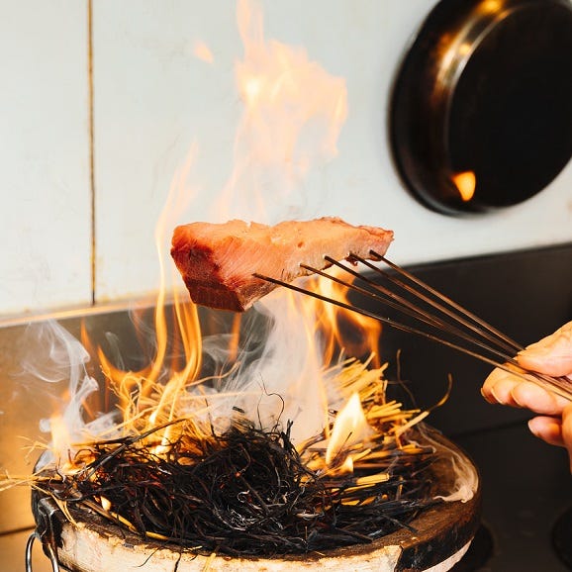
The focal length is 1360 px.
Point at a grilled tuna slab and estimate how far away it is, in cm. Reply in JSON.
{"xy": [262, 254], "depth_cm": 93.3}
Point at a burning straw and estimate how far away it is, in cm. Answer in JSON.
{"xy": [259, 479], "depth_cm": 101.2}
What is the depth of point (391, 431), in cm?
113.1
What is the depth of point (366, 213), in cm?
131.2
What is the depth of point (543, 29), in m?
1.320
